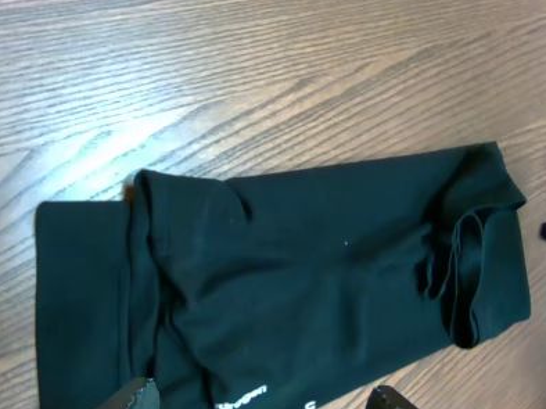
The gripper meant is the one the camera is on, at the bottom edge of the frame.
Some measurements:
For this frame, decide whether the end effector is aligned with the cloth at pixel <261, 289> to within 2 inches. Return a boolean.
false

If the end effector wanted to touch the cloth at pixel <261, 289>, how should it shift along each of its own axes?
left by 0.1 inches, then down by 4.6 inches, then forward by 9.1 inches

